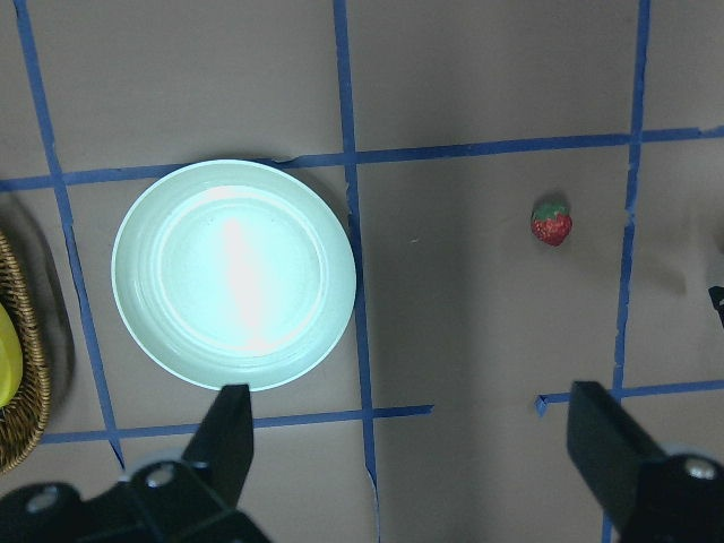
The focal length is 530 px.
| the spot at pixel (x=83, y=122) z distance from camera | 42cm |
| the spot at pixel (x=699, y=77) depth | 43cm |
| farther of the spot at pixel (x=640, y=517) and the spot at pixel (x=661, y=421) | the spot at pixel (x=661, y=421) |
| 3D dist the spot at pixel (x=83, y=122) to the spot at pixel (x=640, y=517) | 46cm |
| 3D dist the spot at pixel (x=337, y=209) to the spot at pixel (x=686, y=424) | 40cm |
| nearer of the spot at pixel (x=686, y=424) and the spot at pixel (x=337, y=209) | the spot at pixel (x=337, y=209) |
